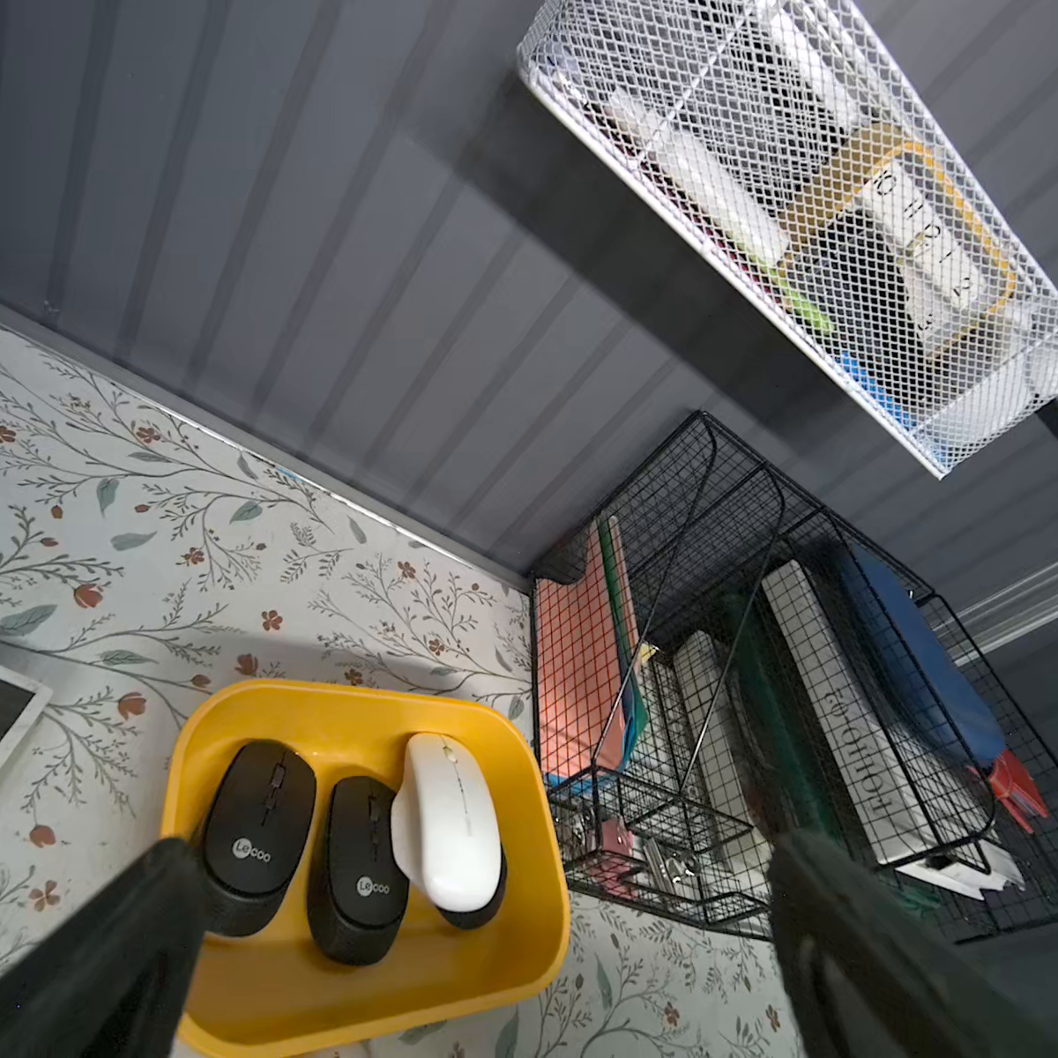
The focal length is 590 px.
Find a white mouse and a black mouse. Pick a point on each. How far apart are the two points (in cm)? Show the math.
White mouse: pixel (448, 850), depth ≈ 35.5 cm
Black mouse: pixel (254, 831), depth ≈ 32.4 cm
Gap in the image plane ≈ 10.7 cm
Depth gap = 35.5 − 32.4 = 3.1 cm
Distance = √(gap in the image plane² + depth gap²) = √(10.7² + 3.1²) = 11.1 cm
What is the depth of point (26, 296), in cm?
48.7
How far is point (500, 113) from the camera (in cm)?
39.8
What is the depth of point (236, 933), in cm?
30.9
